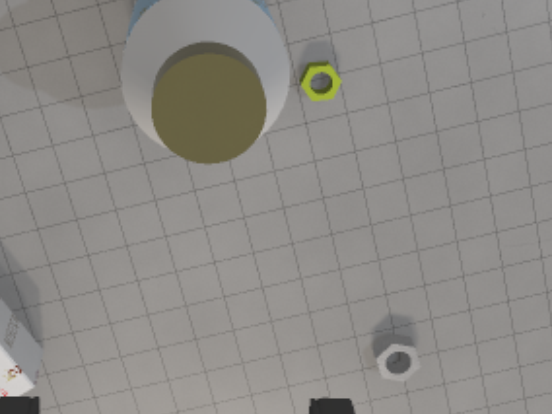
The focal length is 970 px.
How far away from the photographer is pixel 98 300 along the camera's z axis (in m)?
0.382

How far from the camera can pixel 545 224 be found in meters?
0.388

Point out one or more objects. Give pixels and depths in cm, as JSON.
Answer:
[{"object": "bottle", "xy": [203, 61], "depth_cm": 24.3}, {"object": "nut", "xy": [311, 72], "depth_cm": 34.7}]

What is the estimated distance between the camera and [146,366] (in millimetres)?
396

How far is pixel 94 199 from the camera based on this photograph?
365 millimetres

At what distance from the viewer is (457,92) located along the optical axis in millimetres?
363

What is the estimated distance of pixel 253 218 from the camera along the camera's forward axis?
0.375 metres
